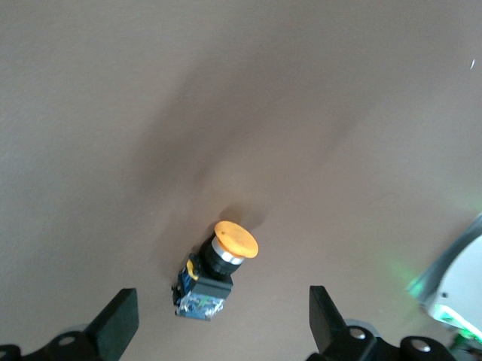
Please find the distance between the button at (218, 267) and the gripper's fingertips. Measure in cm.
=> About 5.3 centimeters.
